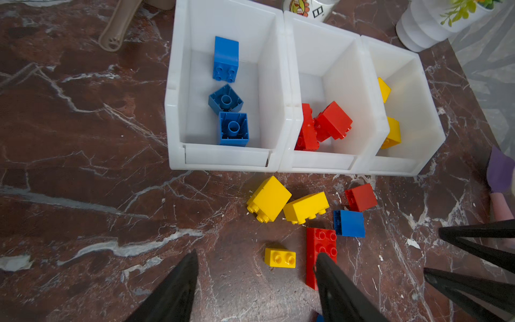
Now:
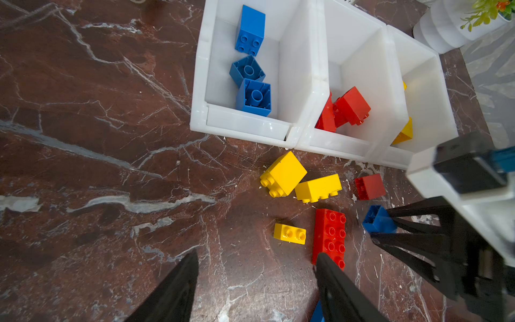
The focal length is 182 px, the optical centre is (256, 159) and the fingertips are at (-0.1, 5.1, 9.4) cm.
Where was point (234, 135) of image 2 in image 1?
[215, 168]
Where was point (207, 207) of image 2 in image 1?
[195, 241]
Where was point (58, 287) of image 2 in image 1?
out of view
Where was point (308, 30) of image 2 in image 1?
[278, 57]
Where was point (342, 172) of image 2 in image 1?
[331, 185]
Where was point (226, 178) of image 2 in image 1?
[212, 208]
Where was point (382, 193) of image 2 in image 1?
[374, 203]
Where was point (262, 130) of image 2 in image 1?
[242, 159]
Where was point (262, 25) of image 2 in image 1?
[235, 53]
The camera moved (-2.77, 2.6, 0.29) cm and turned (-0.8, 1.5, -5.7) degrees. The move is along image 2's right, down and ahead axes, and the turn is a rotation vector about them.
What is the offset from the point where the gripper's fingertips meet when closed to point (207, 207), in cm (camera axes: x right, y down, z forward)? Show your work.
In image 1: (195, 241)
Lens distortion: small
Without the rotation = (195, 241) rotated by (0.8, -1.5, 5.7) degrees = (182, 232)
Shift in x = 182 - 207 = -25 px
Pixels from centre = 182 - 256 = -74 px
Depth = (focal length · move right - pixels from centre · move ahead) / shift = (182 · (-2.77) - (-74) · 0.29) / (-25) = (-504.14 - (-21.46)) / (-25) = -482.68 / (-25) = 19.3 cm
Right of the camera ≈ -5.2 cm
Down from the camera ≈ 4.8 cm
From the fingertips = (right, down, depth) - fingertips = (-5.2, 4.8, 19.3) - (-0.1, 5.1, 9.4) = (-5.1, -0.3, 9.9) cm
Between the fingers? no
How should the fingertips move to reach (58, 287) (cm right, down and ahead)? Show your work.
In image 1: out of view, so can't triangulate
Depth by eye ≈ 14.6 cm
Right of the camera ≈ -16.0 cm
Down from the camera ≈ 9.7 cm
From the fingertips = (right, down, depth) - fingertips = (-16.0, 9.7, 14.6) - (-0.1, 5.1, 9.4) = (-15.9, 4.6, 5.2) cm
Between the fingers? no
